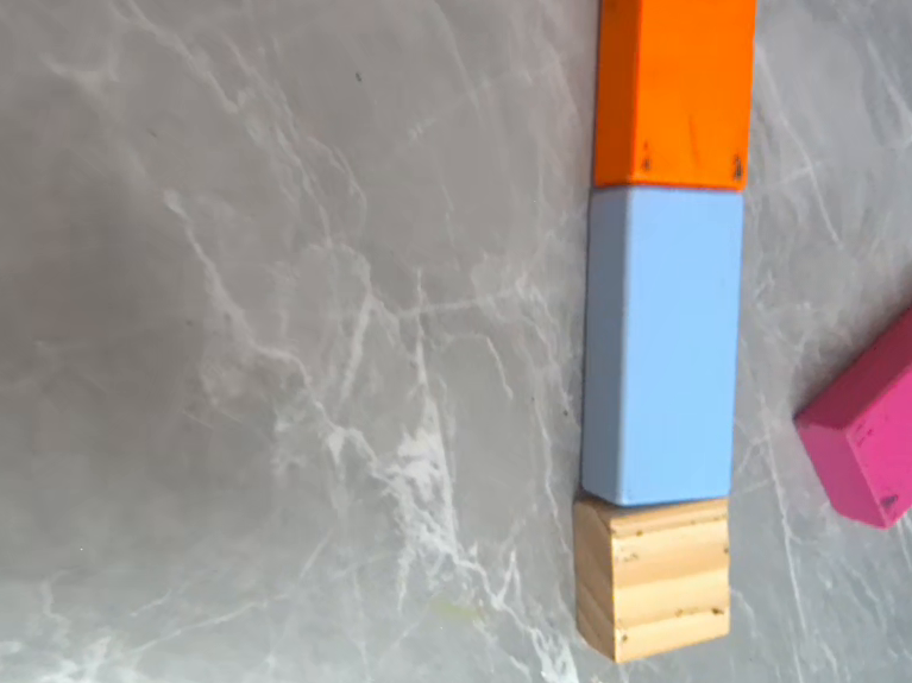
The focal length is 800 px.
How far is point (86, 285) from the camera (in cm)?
13.8
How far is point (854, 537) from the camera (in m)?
0.20
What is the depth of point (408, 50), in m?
0.15
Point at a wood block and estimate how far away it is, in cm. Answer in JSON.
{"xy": [646, 556], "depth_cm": 16.5}
